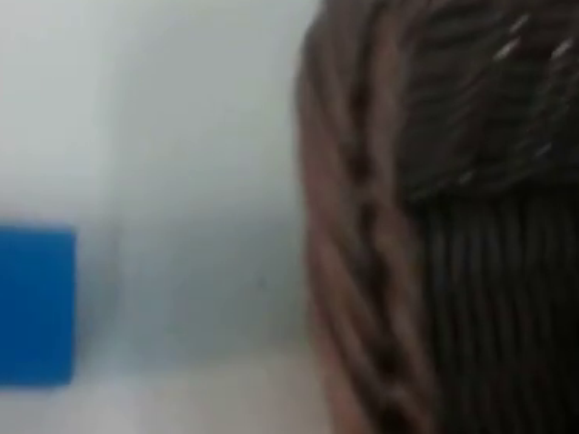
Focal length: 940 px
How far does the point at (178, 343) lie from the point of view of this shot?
approx. 8.2 inches

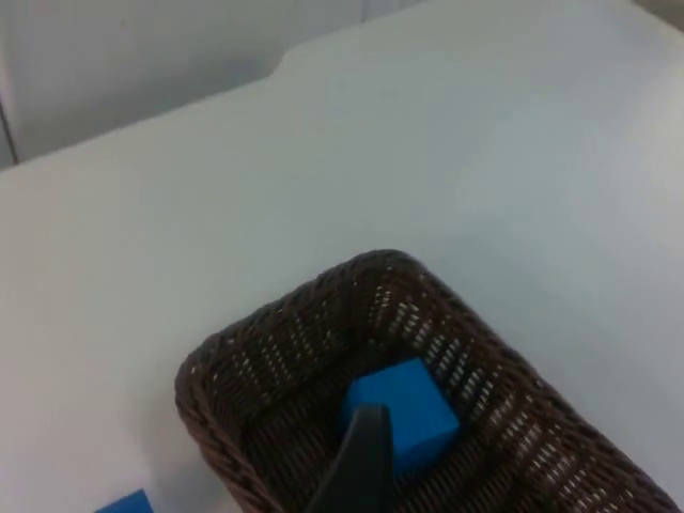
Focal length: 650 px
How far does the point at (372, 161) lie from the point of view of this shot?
approx. 24.4 inches

